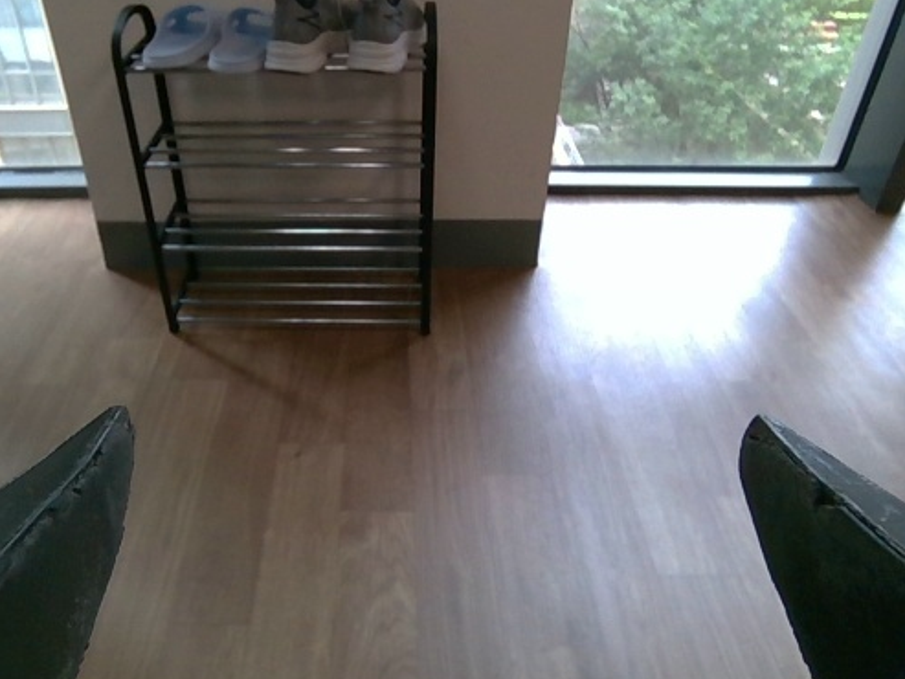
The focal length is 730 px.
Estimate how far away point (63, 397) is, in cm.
120.0
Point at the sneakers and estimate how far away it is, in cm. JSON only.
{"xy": [338, 28], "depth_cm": 116.5}
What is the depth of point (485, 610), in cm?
88.4
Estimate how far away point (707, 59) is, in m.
1.75
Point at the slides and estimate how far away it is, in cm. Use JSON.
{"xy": [175, 39], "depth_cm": 116.9}
